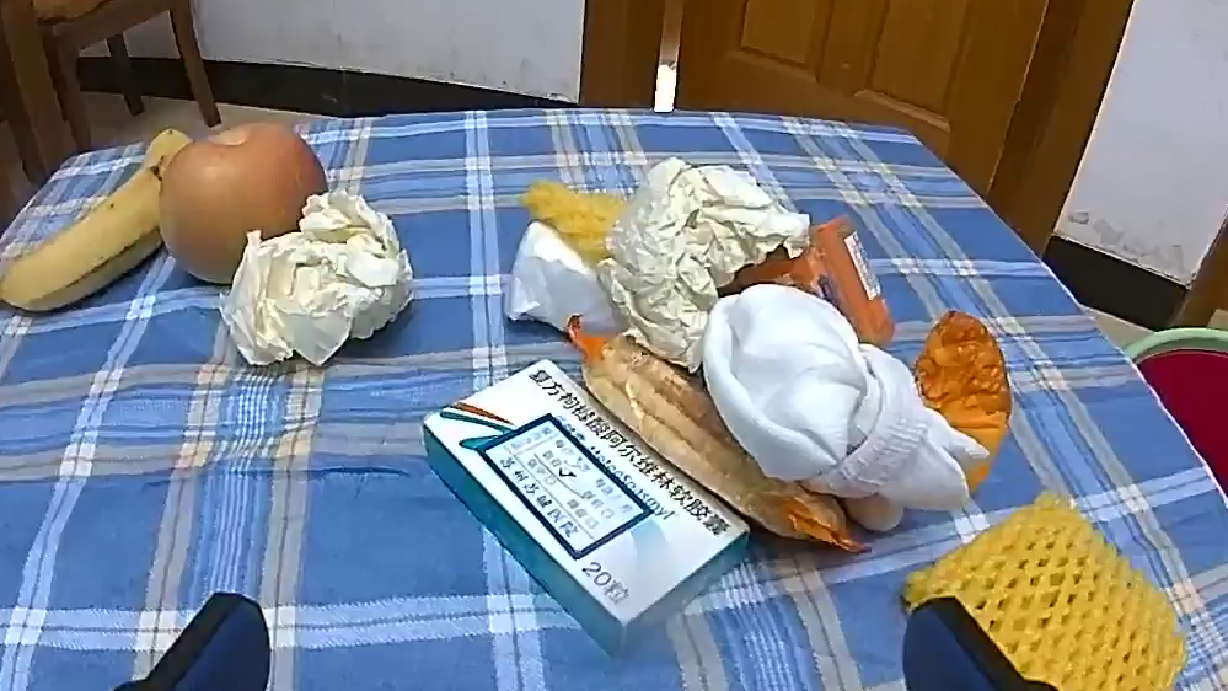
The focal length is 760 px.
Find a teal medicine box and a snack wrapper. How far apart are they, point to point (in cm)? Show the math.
Teal medicine box: at (584, 510), depth ≈ 20.3 cm
Snack wrapper: at (701, 443), depth ≈ 20.8 cm
Offset in the image plane ≈ 3.7 cm
Depth offset = 20.8 - 20.3 = 0.5 cm
Total distance = √(offset in the image plane² + depth offset²) = √(3.7² + 0.5²) = 3.7 cm
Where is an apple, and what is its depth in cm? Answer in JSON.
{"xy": [237, 197], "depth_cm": 25.9}
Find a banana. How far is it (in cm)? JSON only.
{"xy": [78, 253], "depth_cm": 26.7}
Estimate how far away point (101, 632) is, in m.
0.177
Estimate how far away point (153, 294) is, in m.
0.288
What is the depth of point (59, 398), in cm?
24.0
